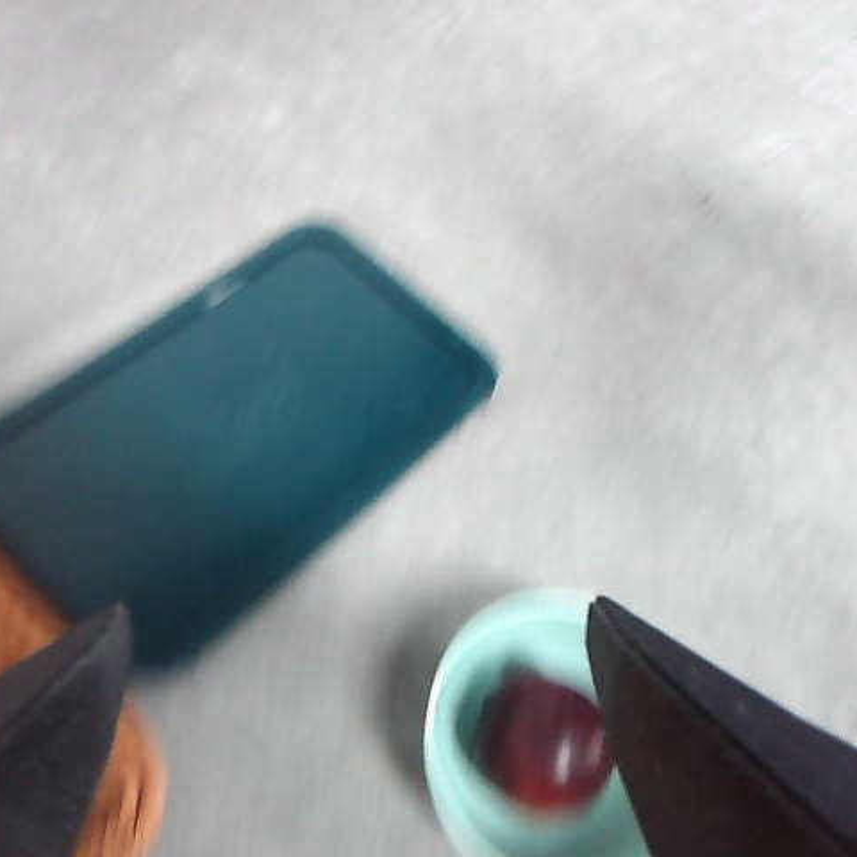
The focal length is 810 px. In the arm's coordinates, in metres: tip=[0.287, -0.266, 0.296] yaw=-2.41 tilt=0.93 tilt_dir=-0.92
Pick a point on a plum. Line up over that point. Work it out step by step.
Plum: pixel (549, 740)
Going straight down, the gripper lands at: (300, 832)
Gap right in the picture ≈ 0.100 m
Gap up in the picture ≈ 0.030 m
Picture right, in the arm's axes = (cos(yaw), sin(yaw)) = (cos(-2.41), sin(-2.41)) = (-0.744, -0.668)
Picture up, in the arm's axes = (-sin(yaw), cos(yaw)) = (0.668, -0.744)
Move = gap right · picture right + gap up · picture up = 0.100 · (-0.744, -0.668) + 0.030 · (0.668, -0.744) = (-0.054, -0.089) m
Target = tip + move = (0.287, -0.266) + (-0.054, -0.089) = (0.233, -0.355) m
Length of the move = √((-0.054)² + (-0.089)²) = 0.104 m
Lined up before the move (within 0.02 m)? 0.104 ≥ 0.02, so no
